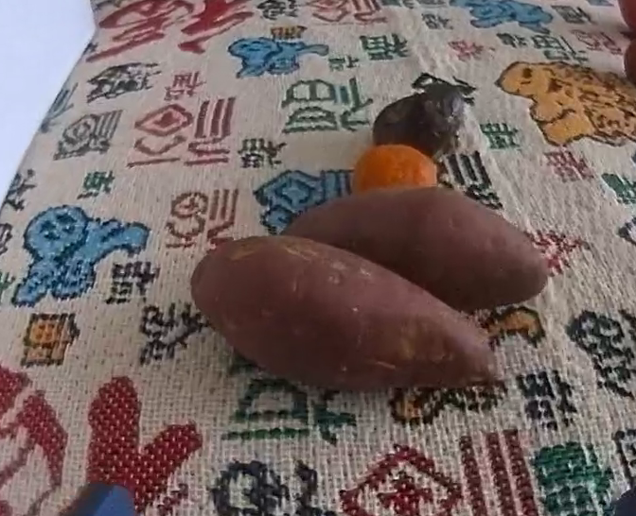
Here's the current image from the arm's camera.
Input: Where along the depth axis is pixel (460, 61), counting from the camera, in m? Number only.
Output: 0.324
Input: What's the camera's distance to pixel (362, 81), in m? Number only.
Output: 0.309
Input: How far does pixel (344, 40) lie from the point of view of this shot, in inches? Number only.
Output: 13.8
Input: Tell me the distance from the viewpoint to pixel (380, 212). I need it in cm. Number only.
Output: 17.8
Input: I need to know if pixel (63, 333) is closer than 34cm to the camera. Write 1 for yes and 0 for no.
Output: 1
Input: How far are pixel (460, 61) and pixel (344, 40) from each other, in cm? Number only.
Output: 7.5
